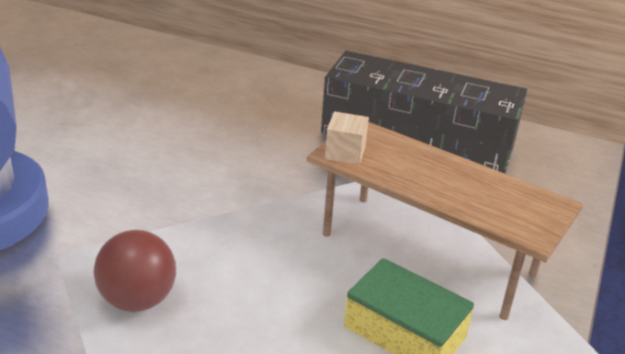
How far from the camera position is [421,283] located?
65.1cm

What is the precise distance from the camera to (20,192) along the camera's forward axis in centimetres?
72.7

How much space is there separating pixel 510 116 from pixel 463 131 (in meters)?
0.052

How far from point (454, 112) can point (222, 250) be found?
0.284 metres

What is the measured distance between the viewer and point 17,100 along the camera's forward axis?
92.7 centimetres

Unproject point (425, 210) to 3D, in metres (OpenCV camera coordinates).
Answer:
(0.093, 0.027, 0.665)

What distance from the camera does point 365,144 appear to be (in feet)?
2.379

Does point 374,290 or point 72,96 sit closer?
point 374,290

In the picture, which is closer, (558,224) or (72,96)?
(558,224)

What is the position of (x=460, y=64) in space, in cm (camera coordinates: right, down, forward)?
(21.2, -16.0, 114.4)

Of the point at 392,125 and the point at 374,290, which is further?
the point at 392,125

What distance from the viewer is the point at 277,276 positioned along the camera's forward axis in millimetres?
706

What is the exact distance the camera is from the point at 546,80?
3.631 feet

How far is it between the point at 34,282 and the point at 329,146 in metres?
0.280

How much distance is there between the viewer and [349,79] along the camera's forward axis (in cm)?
86.1

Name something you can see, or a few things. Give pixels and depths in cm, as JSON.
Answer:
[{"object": "ball", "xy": [134, 270], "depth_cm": 62.0}, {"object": "box", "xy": [427, 106], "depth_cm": 83.9}, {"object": "sponge", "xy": [408, 315], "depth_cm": 62.0}, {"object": "block", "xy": [346, 138], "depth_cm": 69.1}]

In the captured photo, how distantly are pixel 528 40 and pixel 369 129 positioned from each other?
0.433m

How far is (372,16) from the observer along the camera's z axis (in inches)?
45.58
